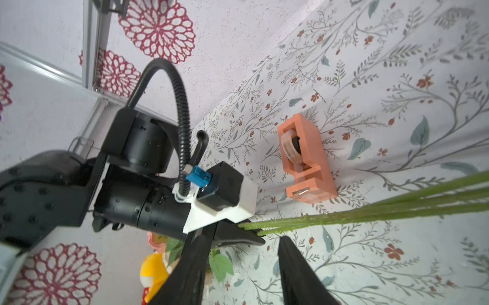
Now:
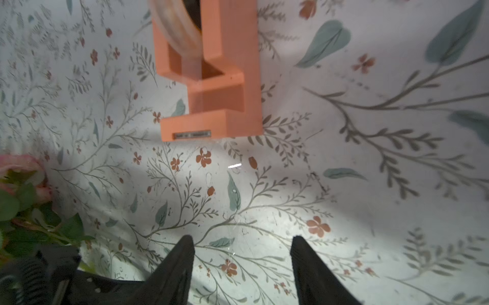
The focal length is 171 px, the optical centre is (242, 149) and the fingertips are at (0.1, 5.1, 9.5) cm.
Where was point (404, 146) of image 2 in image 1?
[424, 186]
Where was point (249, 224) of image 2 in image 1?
[343, 260]
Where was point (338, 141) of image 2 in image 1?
[385, 192]
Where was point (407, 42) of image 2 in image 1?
[399, 139]
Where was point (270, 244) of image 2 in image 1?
[363, 275]
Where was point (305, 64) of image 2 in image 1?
[352, 158]
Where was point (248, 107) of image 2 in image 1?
[325, 179]
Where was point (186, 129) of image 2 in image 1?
[297, 189]
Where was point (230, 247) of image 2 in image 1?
[333, 284]
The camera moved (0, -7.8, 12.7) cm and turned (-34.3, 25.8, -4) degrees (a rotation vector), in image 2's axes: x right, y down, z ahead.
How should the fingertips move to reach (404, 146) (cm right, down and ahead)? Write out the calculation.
Match in image 1: (424, 186)
Lens distortion: small
Corrected for the turn = (424, 186) rotated by (34.3, -25.8, 4) degrees = (311, 90)
Disparity in x = 311 - 404 = -93 px
Pixels from centre = 311 - 242 = 69 px
Depth = (focal length * move right - pixels from centre * move ahead) / disparity = (171 * 0 - 69 * 12.7) / (-93) = (0 - 876.3) / (-93) = -876.3 / (-93) = 9.4 cm
Right of the camera = (x - centre x) * depth / focal length = (404 - 242) * 9.4 / 171 = 8.9 cm
Down from the camera = (y - centre y) * depth / focal length = (146 - 149) * 9.4 / 171 = -0.2 cm
From the fingertips = (right, down, depth) - fingertips = (8.9, -0.2, 9.4) - (0.1, 5.1, 9.5) = (8.8, -5.3, -0.1) cm
Would closing now pinch that exact spot? no
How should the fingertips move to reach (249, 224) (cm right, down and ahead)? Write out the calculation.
Match in image 1: (343, 260)
Lens distortion: small
Corrected for the turn = (343, 260) rotated by (34.3, -25.8, 4) degrees = (244, 141)
Disparity in y = 141 - 224 = -83 px
Pixels from centre = 141 - 149 = -8 px
Depth = (focal length * move down - pixels from centre * move ahead) / disparity = (171 * (-7.8) - (-8) * 12.7) / (-83) = (-1333.8 - (-101.6)) / (-83) = -1232.2 / (-83) = 14.8 cm
Right of the camera: about 0.5 cm
Down from the camera: about 6.0 cm
From the fingertips = (right, down, depth) - fingertips = (0.5, 6.0, 14.8) - (0.1, 5.1, 9.5) = (0.4, 0.9, 5.3) cm
Would closing now pinch that exact spot? no
